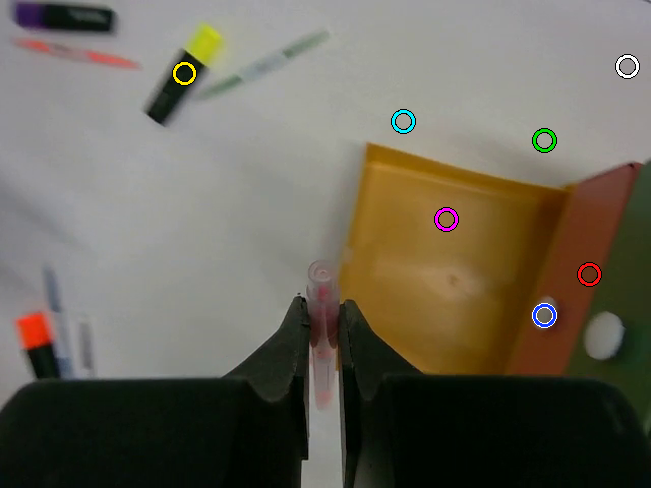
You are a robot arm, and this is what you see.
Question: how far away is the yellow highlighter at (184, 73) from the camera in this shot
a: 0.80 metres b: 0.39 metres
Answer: b: 0.39 metres

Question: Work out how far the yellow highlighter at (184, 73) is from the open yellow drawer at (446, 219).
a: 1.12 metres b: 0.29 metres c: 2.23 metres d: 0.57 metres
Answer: b: 0.29 metres

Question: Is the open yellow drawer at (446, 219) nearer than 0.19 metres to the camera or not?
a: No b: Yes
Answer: a: No

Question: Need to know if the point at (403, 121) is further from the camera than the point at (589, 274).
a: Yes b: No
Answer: a: Yes

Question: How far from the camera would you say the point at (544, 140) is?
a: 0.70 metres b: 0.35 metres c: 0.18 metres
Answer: b: 0.35 metres

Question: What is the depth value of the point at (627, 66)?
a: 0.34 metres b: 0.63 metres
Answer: a: 0.34 metres

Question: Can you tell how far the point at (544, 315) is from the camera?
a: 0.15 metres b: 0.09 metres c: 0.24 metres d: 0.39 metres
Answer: c: 0.24 metres

